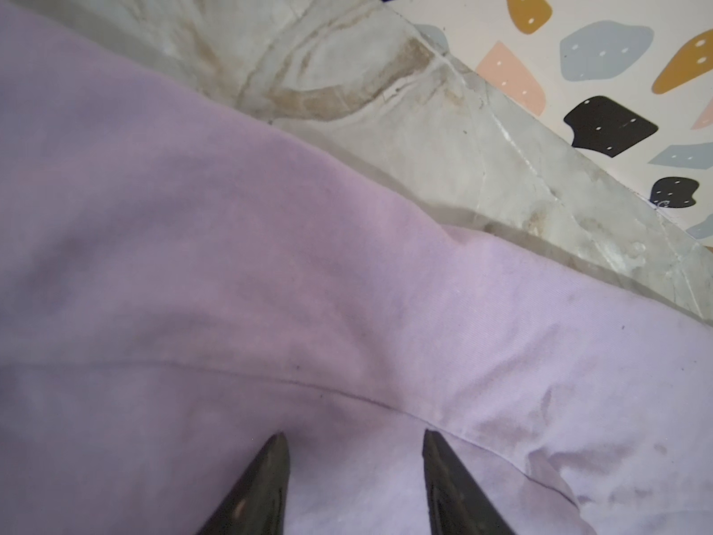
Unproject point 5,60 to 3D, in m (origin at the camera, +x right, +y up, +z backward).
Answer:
(-0.090, 0.050, -0.078)

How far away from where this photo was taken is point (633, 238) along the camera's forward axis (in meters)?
0.204

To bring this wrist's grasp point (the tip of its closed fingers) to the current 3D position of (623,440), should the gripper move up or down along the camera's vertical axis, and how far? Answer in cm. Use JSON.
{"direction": "down", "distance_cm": 3.8}

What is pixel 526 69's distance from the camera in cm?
17.8

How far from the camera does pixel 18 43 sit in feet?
0.262

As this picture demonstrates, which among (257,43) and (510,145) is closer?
(257,43)

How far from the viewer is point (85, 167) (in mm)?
81

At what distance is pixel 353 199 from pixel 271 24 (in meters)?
0.066

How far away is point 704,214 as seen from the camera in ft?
0.849

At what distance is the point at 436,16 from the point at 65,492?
0.226 m

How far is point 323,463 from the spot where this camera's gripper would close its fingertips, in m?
0.014

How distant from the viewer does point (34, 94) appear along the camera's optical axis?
7.9 cm

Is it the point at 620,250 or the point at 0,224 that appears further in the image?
the point at 620,250

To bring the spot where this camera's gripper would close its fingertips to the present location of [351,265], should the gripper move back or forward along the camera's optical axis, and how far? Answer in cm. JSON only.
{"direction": "forward", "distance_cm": 1.8}

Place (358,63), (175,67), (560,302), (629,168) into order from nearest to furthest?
(175,67)
(358,63)
(560,302)
(629,168)

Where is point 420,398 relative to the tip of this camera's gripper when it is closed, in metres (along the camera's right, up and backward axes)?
(0.027, 0.005, -0.026)

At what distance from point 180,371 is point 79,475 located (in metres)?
0.031

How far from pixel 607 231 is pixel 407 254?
158mm

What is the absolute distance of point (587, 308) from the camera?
0.161 metres

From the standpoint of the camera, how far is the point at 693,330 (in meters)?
0.209

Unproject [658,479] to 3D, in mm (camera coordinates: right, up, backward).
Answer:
(184, -121, -178)

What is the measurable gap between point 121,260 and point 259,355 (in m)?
0.045

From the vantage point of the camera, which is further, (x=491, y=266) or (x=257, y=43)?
(x=491, y=266)

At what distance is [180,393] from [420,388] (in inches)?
3.30

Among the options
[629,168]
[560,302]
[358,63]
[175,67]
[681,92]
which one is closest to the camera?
[175,67]

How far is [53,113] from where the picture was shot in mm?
80

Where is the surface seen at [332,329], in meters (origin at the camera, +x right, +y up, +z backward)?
(-0.009, -0.021, -0.105)
